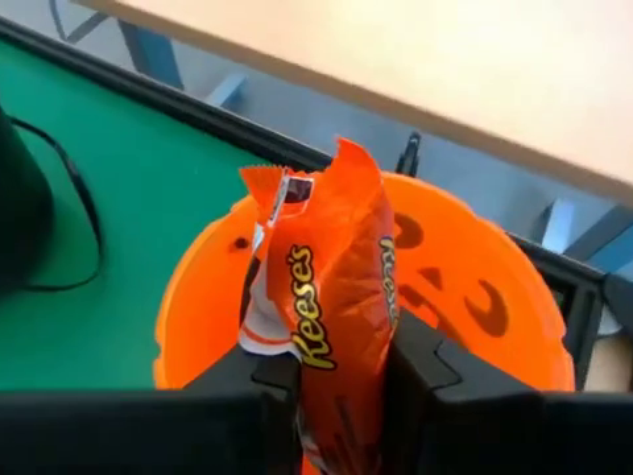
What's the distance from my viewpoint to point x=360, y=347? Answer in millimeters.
Roughly 73mm.
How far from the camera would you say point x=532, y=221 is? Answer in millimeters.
Roughly 390mm.
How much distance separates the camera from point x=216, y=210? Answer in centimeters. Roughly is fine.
Roughly 37cm.
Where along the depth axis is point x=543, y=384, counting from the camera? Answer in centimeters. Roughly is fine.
Roughly 19cm.
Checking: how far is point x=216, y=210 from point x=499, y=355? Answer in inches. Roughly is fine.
Roughly 10in.
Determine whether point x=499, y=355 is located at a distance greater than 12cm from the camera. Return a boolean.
True
